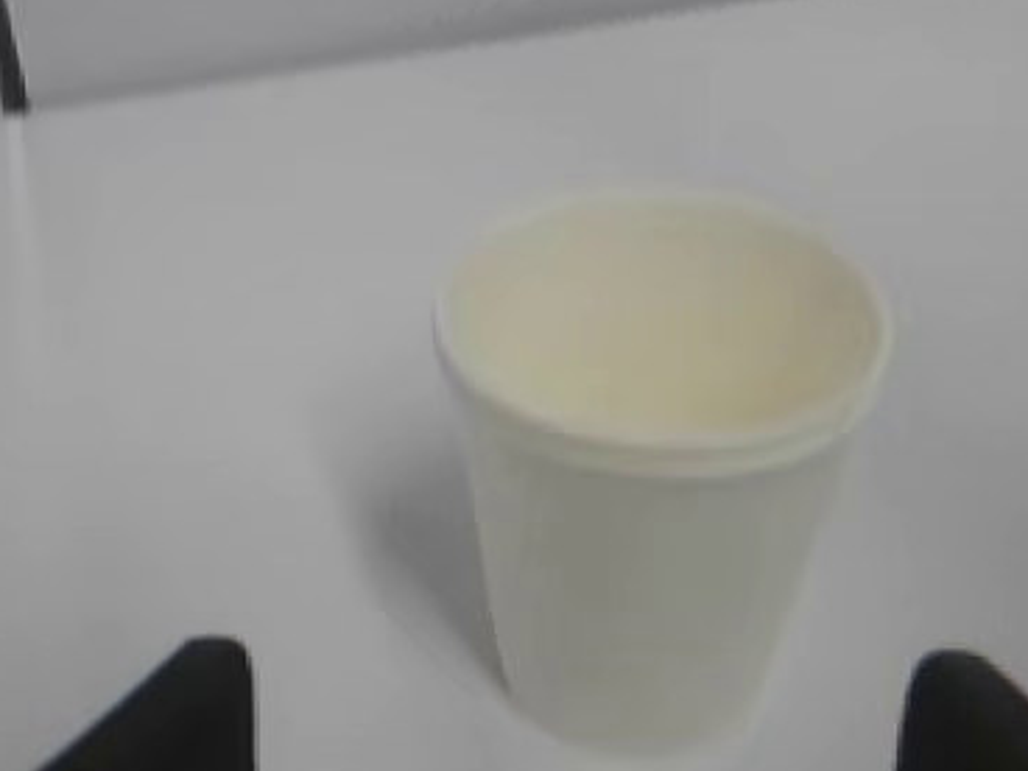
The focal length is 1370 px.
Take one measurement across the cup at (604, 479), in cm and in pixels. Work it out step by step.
True size ≈ 9.7 cm
Edge pixels: (516, 706), (716, 196)
Apparent size = √((716 - 516)² + (706 - 196)²) = 548 px
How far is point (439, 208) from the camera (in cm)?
39.7
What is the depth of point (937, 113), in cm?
45.5
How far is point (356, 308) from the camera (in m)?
0.352
